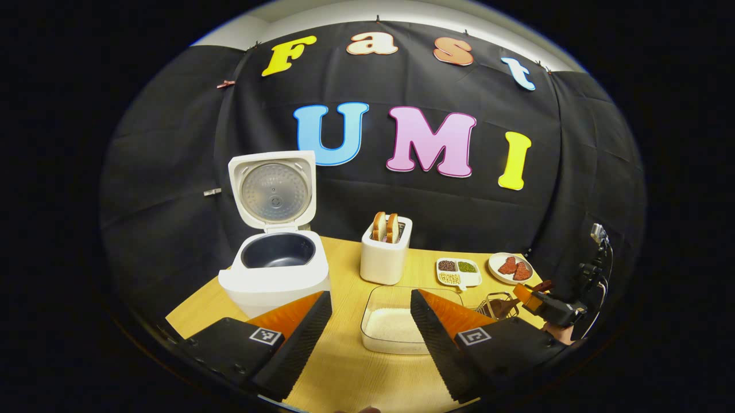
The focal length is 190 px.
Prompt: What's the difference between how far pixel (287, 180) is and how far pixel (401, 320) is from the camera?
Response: by 0.098 m

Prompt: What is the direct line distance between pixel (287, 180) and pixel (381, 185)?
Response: Roughly 0.389 m in a straight line.

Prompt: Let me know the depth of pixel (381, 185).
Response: 0.732 m from the camera.

